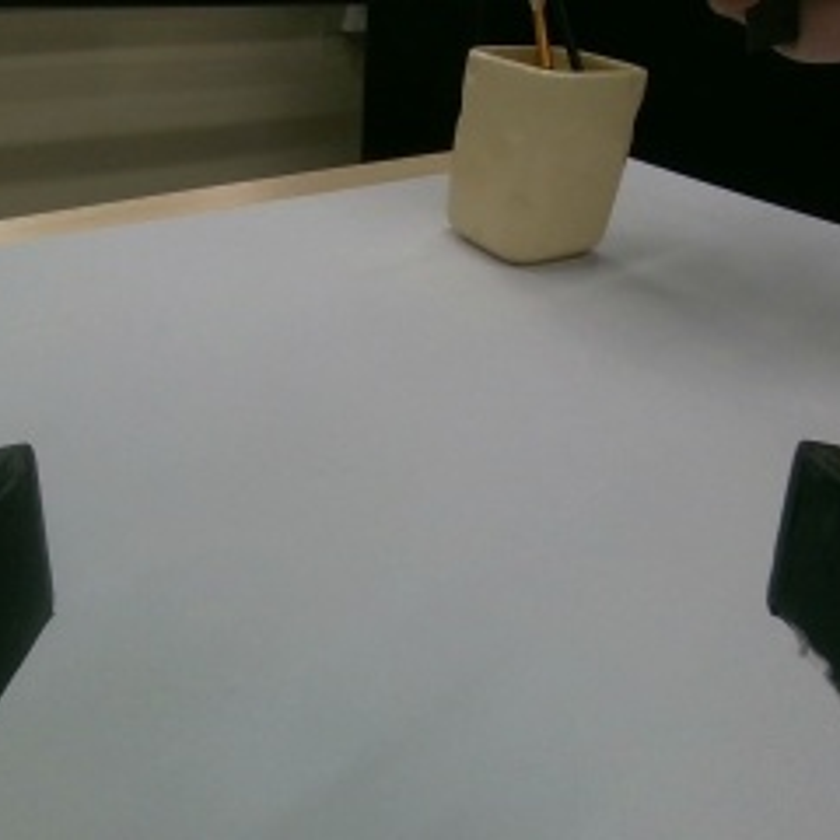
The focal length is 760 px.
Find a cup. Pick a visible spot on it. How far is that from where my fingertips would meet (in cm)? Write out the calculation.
Where the fingertips would meet: pixel (398, 471), depth ≈ 11.4 cm
Cup: pixel (547, 120), depth ≈ 40.9 cm
Forward = object depth - fingertip depth = 40.9 - 11.4 = 29.5 cm
Right of the fingertips ≈ 10.6 cm
Down from the fingertips ≈ -17.0 cm
Distance = √(forward² + right² + down²) = √(29.5² + 10.6² + (-17.0)²) = 35.7 cm
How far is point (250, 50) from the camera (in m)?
1.661
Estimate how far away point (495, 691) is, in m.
0.210
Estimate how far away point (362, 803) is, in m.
0.181
